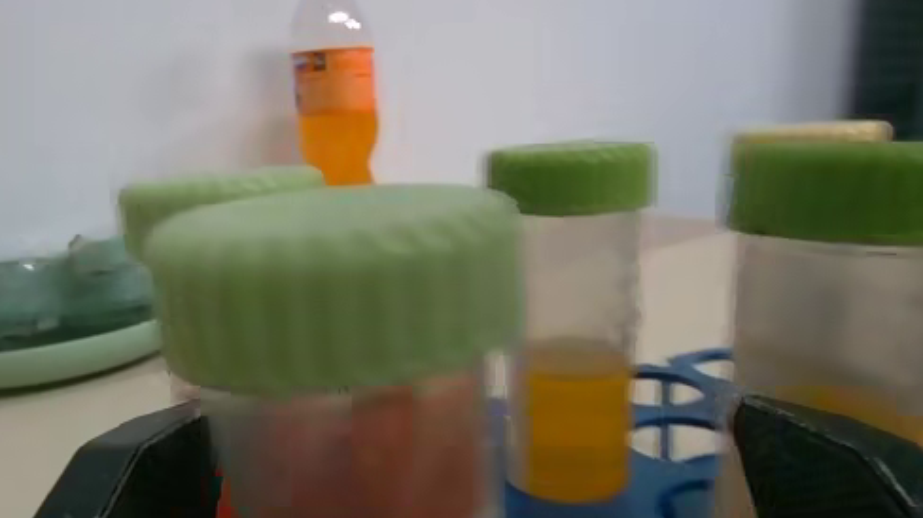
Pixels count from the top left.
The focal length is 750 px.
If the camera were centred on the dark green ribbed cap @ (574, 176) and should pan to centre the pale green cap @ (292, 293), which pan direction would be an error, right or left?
right
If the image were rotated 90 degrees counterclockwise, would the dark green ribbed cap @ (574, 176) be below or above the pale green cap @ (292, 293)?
above
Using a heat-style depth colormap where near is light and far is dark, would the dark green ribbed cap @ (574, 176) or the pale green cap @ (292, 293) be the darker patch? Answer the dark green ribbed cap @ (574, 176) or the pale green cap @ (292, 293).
the dark green ribbed cap
